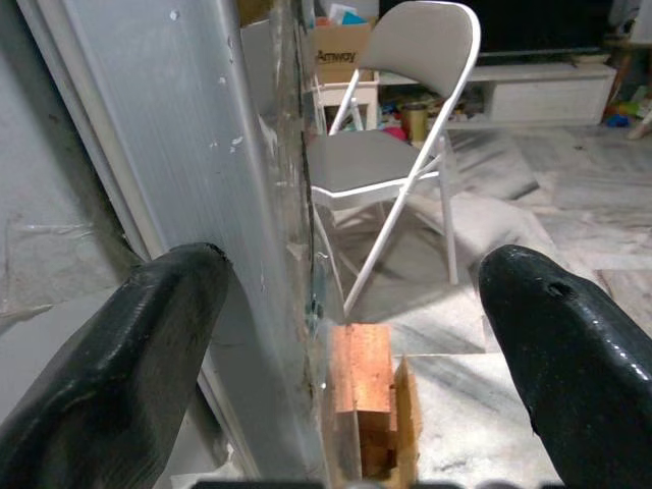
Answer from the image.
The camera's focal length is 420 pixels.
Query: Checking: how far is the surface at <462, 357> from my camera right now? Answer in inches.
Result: Somewhere near 40.7 inches.
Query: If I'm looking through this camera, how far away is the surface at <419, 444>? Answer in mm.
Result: Somewhere near 870 millimeters.
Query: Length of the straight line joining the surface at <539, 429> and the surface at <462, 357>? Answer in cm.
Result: I'd say 103.1 centimeters.
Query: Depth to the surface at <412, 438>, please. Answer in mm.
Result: Close to 820 millimeters.
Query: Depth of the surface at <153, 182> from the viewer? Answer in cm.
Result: I'd estimate 9.0 centimeters.
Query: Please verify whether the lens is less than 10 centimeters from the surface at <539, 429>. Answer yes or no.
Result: Yes.
